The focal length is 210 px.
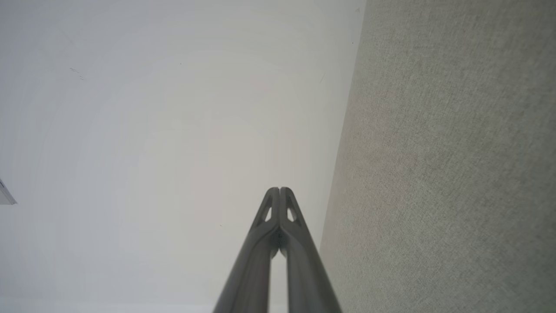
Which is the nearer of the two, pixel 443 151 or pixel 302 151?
pixel 443 151

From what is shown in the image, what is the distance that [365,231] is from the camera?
277mm

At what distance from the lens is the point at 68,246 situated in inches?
27.02

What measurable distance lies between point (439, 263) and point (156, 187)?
66.0cm

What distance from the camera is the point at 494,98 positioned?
0.387 feet

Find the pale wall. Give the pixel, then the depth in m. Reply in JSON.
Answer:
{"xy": [152, 130], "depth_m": 0.549}

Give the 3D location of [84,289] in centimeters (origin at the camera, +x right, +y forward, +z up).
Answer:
(-72.1, 77.2, -50.4)

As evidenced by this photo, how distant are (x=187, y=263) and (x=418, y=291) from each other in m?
0.77

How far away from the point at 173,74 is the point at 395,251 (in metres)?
0.54

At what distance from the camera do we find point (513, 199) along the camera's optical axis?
0.358 ft

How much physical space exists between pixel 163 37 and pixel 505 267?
606 mm

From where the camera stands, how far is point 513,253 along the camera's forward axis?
108 mm

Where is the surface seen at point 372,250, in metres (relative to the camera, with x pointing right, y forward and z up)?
(0.116, 0.258, -0.114)

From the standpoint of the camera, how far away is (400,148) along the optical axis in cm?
20.3

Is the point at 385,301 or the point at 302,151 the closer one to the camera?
the point at 385,301

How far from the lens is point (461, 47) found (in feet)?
0.46

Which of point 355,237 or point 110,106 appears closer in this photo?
point 355,237

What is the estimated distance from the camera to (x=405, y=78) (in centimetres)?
20.0
